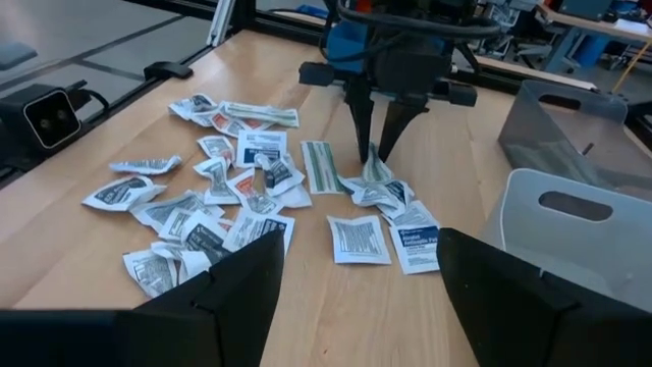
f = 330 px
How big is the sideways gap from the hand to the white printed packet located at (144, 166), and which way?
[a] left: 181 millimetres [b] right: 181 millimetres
a
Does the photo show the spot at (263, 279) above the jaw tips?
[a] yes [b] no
b
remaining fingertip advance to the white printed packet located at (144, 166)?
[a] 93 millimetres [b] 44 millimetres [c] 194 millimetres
c
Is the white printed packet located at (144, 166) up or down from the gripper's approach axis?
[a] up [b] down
b
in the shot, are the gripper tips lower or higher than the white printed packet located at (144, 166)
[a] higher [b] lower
b
